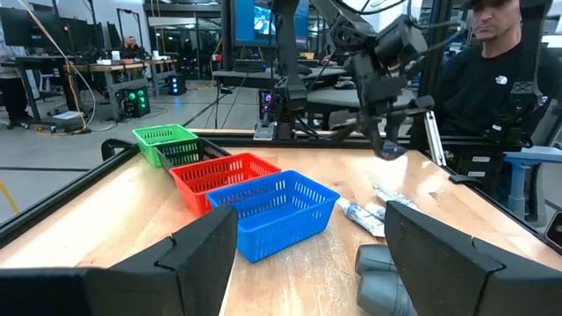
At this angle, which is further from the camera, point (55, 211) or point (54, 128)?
point (54, 128)

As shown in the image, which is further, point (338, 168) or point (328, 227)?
point (338, 168)

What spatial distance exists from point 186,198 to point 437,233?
40.1 cm

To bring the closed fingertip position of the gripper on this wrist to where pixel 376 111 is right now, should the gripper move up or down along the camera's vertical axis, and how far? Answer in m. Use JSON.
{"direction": "up", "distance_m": 0.103}

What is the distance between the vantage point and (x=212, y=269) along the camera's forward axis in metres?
0.08

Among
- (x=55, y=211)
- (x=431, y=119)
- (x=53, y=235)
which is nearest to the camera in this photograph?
(x=53, y=235)

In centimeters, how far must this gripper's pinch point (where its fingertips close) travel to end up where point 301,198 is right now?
33.1

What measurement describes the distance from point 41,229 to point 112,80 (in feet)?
13.37

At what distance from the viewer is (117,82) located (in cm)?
391.6

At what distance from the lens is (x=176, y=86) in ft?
14.29

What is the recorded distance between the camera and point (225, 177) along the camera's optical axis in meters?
0.52

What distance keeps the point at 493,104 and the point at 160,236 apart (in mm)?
898

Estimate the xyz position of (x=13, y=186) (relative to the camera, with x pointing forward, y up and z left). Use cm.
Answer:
(221.0, -19.8, 211.9)

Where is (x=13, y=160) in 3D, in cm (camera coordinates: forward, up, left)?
(270.1, 1.1, 259.0)

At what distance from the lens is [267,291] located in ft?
0.98

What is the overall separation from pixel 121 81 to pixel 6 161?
1.77 m

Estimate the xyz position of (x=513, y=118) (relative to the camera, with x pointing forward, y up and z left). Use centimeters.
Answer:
(71.5, 11.0, -58.5)

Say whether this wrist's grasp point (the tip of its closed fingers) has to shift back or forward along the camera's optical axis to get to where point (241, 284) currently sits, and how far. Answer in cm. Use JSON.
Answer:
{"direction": "forward", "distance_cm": 19.7}

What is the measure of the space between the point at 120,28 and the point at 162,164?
3982 millimetres

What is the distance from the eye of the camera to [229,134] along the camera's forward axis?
788 millimetres

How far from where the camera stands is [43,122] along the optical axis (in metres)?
3.49

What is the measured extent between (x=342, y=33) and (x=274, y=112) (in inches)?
11.14

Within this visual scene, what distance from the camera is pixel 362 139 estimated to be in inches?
30.41

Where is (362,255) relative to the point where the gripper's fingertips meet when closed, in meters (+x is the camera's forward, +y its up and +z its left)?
(0.188, -0.080, -0.073)

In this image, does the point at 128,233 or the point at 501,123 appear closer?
the point at 128,233

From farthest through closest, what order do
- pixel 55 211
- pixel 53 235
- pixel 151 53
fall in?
pixel 151 53 → pixel 55 211 → pixel 53 235

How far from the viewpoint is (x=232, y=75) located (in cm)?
127.1
